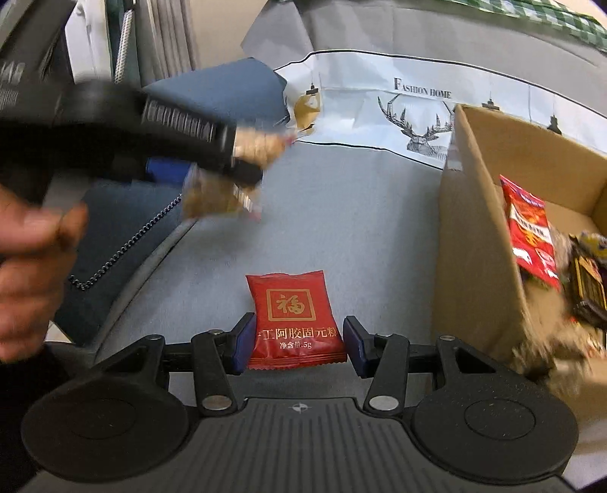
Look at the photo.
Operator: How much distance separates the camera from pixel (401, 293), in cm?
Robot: About 23.9 centimeters from the camera.
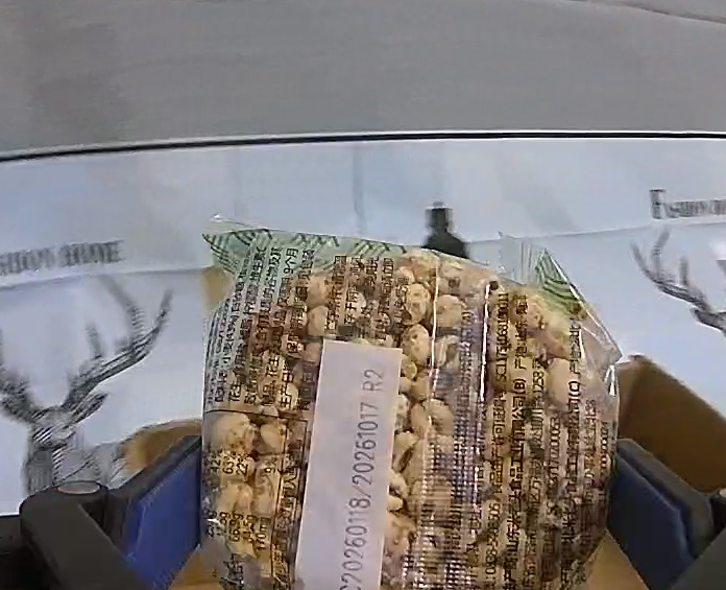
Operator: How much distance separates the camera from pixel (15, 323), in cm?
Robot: About 52.0 centimeters from the camera.
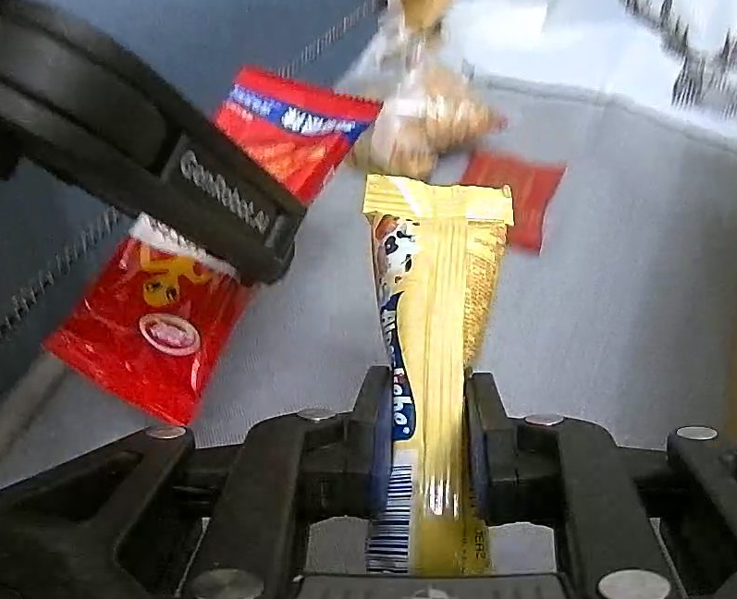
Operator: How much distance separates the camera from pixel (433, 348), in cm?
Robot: About 13.5 centimeters from the camera.
